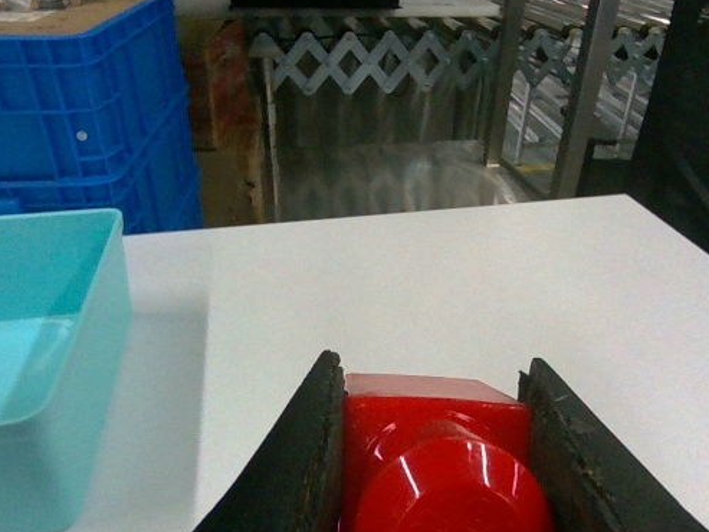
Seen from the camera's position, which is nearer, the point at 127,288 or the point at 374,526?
the point at 374,526

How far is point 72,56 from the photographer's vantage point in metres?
0.599

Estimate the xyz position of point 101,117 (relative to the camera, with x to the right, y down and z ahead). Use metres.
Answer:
(-0.282, -0.166, 0.648)

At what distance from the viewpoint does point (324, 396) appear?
0.277 feet

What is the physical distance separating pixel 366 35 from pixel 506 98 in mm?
426

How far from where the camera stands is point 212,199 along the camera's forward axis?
1.150m

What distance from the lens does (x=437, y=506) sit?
7.1 centimetres

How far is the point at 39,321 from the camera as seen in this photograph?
52.1cm

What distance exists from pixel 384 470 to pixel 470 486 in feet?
0.037

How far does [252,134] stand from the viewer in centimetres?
119.1

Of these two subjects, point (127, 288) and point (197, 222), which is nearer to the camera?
point (127, 288)

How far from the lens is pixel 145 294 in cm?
56.4

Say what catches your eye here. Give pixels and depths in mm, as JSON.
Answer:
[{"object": "red block", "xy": [439, 475], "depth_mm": 72}]

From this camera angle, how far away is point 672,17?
0.962 m

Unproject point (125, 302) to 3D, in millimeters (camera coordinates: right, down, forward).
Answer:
(-197, 32, 504)

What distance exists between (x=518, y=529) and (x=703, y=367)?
516 millimetres

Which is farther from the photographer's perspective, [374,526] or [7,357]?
[7,357]

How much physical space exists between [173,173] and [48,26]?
0.269m
